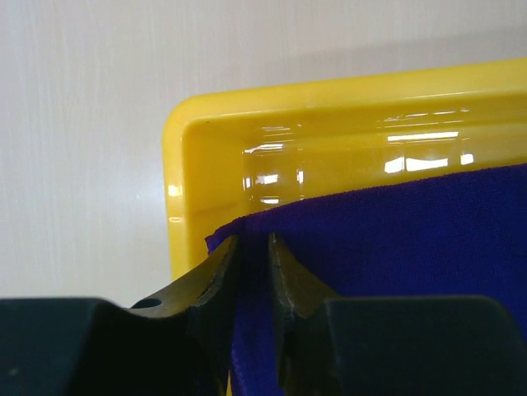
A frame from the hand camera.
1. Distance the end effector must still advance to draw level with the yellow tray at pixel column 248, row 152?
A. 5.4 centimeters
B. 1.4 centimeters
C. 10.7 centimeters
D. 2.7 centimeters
A
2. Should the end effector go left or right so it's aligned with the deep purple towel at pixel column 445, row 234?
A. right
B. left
A
